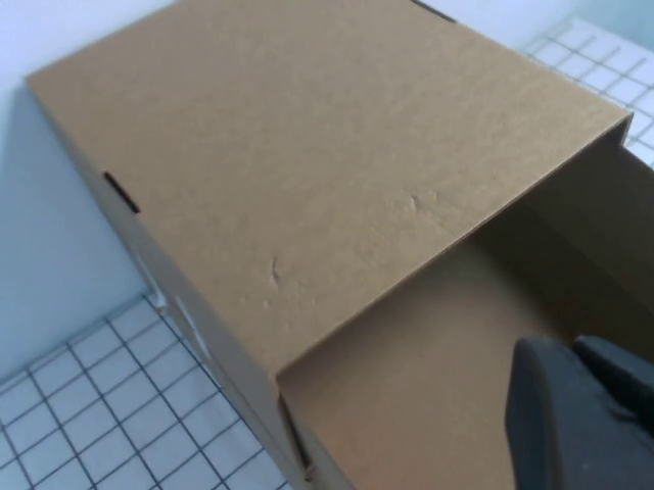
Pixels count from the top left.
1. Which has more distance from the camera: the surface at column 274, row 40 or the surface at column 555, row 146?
the surface at column 274, row 40
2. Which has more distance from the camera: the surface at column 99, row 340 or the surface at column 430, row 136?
the surface at column 99, row 340
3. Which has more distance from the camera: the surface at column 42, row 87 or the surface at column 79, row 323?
the surface at column 79, row 323
